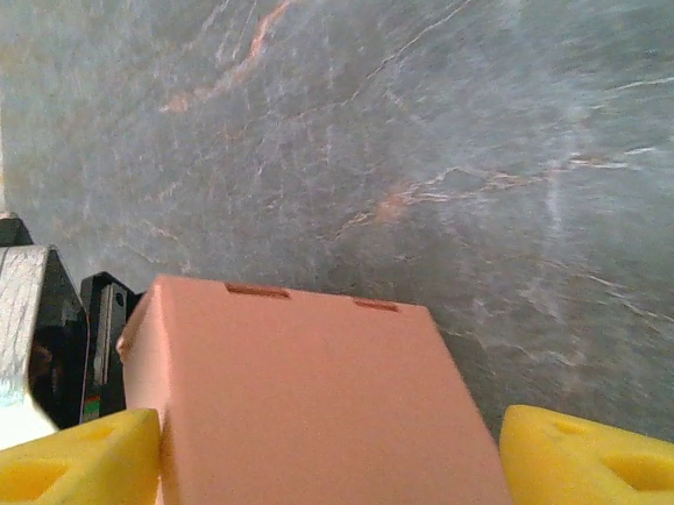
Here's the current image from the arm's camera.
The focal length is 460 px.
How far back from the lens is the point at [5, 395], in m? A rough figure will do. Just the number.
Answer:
0.09
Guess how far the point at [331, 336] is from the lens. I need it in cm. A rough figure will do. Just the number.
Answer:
13
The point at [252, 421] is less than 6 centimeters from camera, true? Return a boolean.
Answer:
false
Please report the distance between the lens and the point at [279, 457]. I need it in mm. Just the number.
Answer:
90
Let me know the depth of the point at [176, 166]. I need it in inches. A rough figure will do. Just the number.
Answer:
11
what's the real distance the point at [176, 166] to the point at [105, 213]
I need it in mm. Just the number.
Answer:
114
